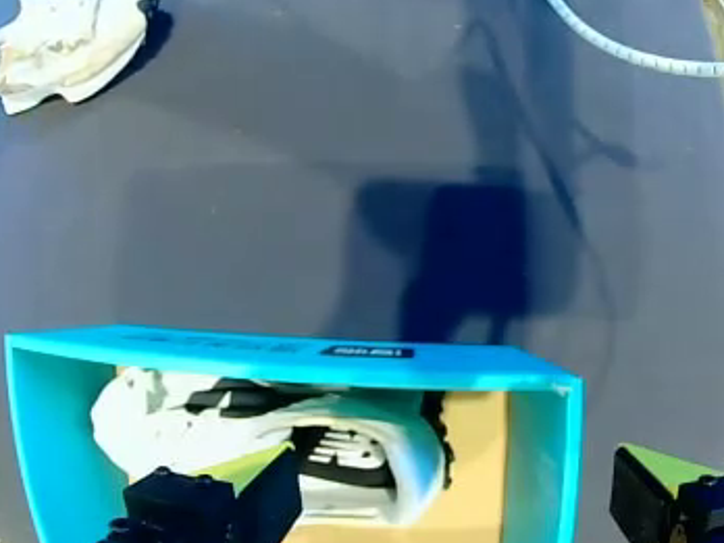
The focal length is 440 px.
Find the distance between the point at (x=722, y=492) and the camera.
Its depth is about 51 millimeters.
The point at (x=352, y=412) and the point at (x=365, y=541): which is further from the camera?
The point at (x=365, y=541), by depth.
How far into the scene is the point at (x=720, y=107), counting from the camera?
That's 317 millimeters.
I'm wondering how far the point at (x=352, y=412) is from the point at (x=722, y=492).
It comes to 221 millimeters.
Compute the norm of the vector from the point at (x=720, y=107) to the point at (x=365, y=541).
546 millimeters
